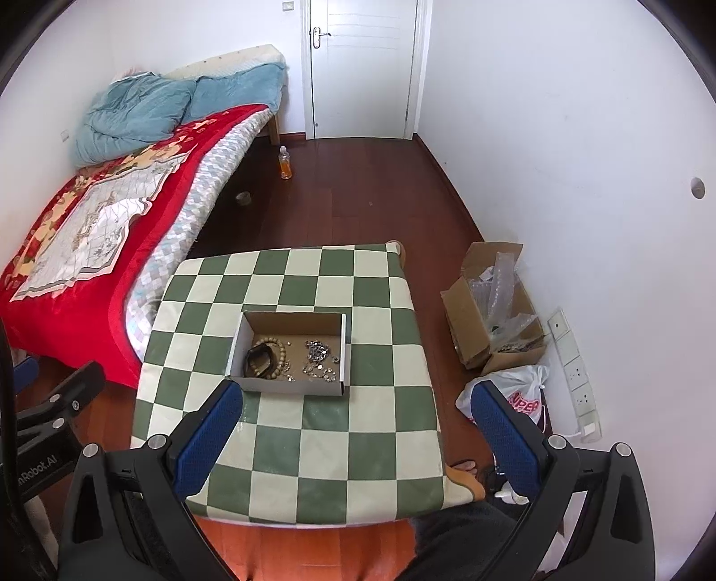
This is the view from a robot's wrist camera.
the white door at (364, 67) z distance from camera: 1574 mm
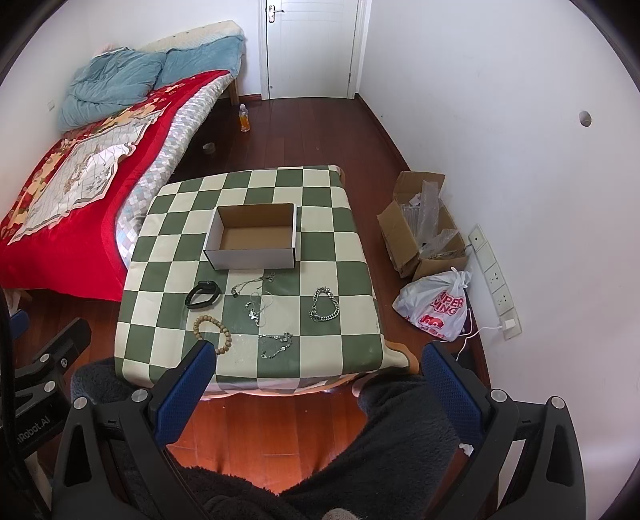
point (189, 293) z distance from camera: 457 mm
